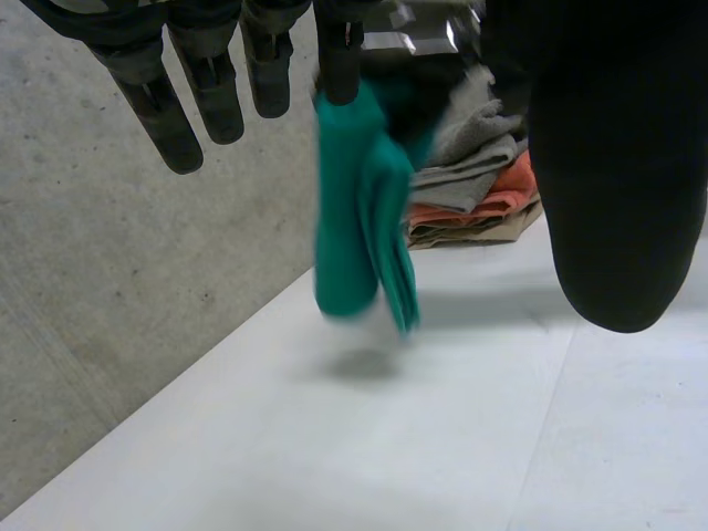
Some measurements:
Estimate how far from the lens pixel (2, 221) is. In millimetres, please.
521 mm
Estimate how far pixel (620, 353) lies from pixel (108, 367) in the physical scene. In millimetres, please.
608 mm
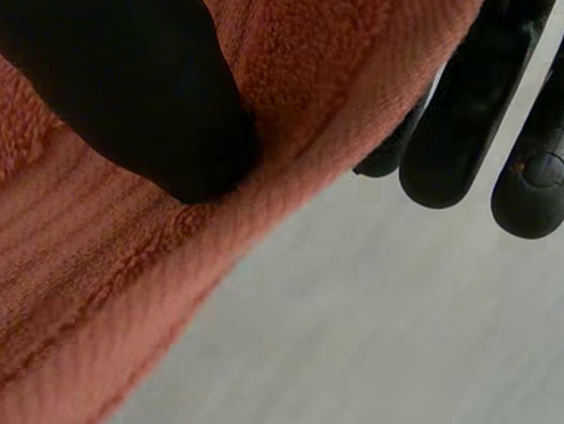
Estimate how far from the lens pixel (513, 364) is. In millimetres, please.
525 mm
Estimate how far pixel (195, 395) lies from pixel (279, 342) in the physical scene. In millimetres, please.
84 mm
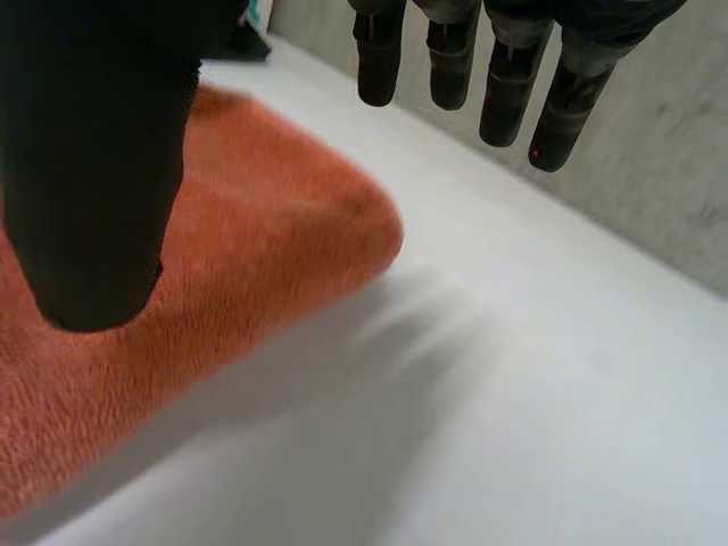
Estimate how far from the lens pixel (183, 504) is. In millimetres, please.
134 mm
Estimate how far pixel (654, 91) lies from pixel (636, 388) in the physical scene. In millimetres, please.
410 mm
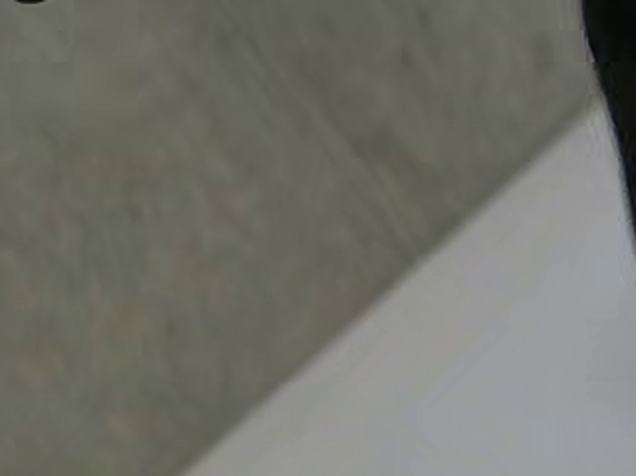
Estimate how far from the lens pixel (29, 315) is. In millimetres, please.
615 mm
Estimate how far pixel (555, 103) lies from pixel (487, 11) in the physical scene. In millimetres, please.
108 mm
